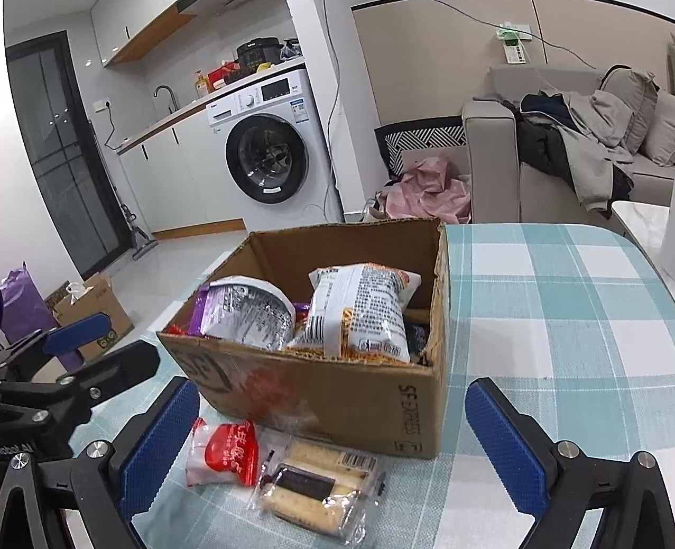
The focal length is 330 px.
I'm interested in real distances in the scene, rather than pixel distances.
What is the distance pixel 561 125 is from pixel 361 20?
5.174 ft

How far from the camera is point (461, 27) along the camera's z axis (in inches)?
60.50

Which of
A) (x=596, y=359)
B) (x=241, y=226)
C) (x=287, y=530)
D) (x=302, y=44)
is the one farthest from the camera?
(x=241, y=226)

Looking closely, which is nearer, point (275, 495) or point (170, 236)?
point (275, 495)

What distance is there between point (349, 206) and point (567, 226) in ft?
4.866

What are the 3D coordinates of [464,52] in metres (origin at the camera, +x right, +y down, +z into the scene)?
(0.834, -1.462, 1.640)

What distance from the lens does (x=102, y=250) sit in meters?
2.195

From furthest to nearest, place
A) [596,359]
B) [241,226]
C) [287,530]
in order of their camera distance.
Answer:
[241,226], [596,359], [287,530]

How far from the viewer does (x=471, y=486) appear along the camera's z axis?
16.9cm

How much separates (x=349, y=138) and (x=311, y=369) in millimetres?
1634

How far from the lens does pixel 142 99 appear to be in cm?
220.8

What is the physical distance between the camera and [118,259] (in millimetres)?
2328

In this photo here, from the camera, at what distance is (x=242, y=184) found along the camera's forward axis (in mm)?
1784

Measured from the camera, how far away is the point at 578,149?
2.877 feet

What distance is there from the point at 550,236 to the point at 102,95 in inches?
120.87

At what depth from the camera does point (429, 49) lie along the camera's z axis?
1.718 meters

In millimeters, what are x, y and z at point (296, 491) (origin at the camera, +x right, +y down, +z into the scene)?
(-27, 143, 179)

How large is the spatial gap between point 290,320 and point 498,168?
117.5 cm

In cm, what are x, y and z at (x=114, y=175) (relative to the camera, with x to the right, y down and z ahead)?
(-186.2, -85.9, 216.1)

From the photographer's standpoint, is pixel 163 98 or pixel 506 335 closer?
pixel 506 335

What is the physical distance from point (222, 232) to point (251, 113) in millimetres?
996

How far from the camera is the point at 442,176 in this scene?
175.0 centimetres

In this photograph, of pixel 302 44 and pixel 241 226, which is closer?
pixel 302 44
